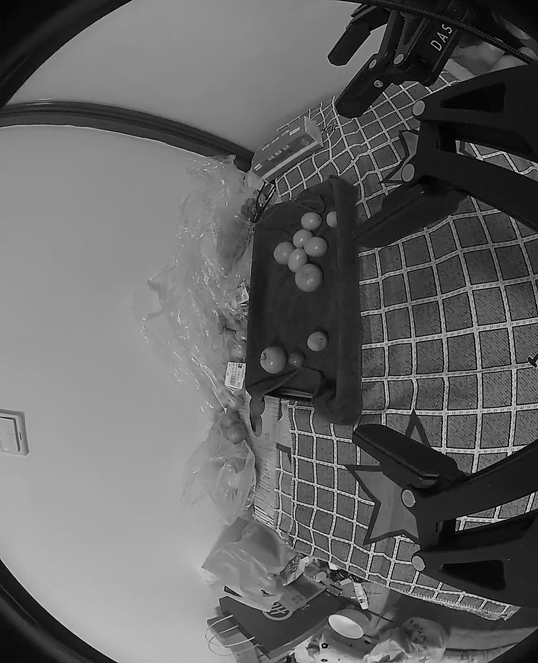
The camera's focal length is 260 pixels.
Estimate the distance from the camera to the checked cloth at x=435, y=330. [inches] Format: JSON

{"result_in": 9.6}

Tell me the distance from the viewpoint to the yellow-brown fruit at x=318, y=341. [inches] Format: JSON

{"result_in": 13.6}

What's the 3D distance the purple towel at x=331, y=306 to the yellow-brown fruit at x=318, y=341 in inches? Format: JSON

{"result_in": 2.2}

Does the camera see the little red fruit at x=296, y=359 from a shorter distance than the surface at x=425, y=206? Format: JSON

{"result": false}

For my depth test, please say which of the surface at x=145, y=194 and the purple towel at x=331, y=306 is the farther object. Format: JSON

{"result": "surface at x=145, y=194"}

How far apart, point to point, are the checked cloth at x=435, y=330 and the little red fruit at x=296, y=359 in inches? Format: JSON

{"result_in": 7.9}

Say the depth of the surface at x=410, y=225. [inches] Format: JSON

{"result_in": 3.3}

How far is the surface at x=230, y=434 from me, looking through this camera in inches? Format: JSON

{"result_in": 18.8}

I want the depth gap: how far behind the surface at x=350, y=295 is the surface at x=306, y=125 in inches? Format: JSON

{"result_in": 2.1}

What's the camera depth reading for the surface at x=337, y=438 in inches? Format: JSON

{"result_in": 12.7}

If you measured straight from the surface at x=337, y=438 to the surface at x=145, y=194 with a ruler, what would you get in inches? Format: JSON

{"result_in": 26.2}

